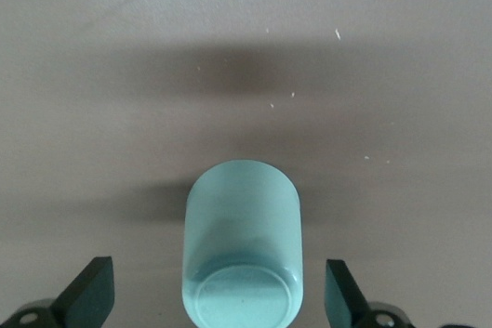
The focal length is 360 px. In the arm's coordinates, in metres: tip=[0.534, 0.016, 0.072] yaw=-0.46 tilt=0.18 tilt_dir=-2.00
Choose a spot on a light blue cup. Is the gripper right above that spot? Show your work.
Light blue cup: pixel (243, 232)
Spot straight below the gripper: (223, 267)
Error right in the image ≈ 0.009 m
Error up in the image ≈ 0.013 m
Image right, in the arm's axes = (cos(yaw), sin(yaw)) = (cos(-0.46), sin(-0.46)) = (0.896, -0.444)
Image up, in the arm's axes = (-sin(yaw), cos(yaw)) = (0.444, 0.896)
Move = error right · image right + error up · image up = 0.009 · (0.896, -0.444) + 0.013 · (0.444, 0.896) = (0.014, 0.008) m
Target = tip + move = (0.534, 0.016) + (0.014, 0.008) = (0.548, 0.024) m
Length of the move = √(0.014² + 0.008²) = 0.016 m
Lined up (within 0.02 m)? 0.016 < 0.02, so yes
